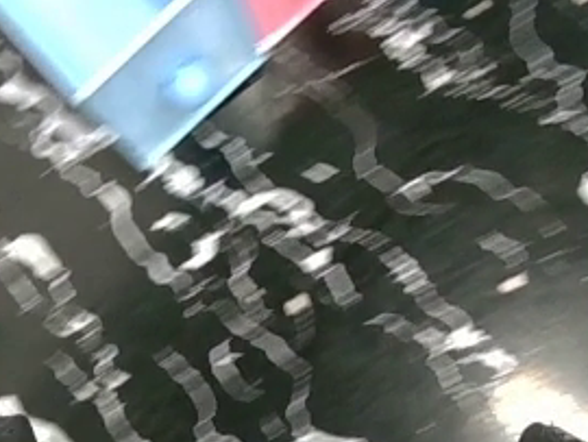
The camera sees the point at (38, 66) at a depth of 0.410 meters.
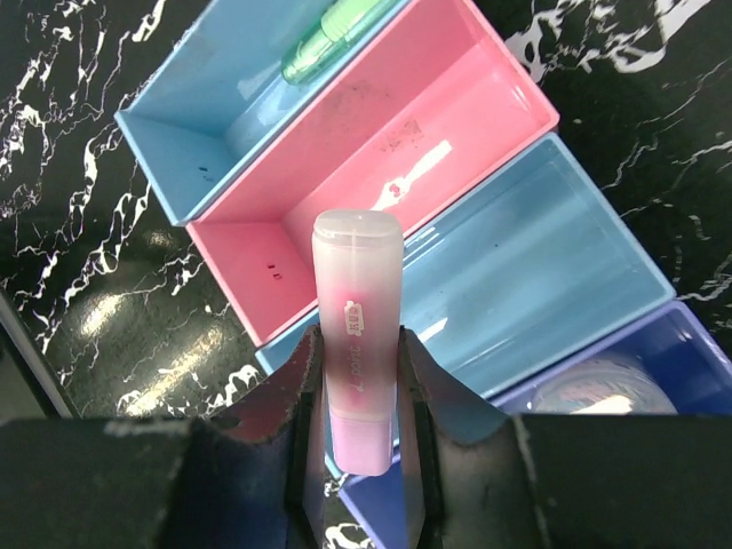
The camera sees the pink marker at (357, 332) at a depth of 0.128 meters.
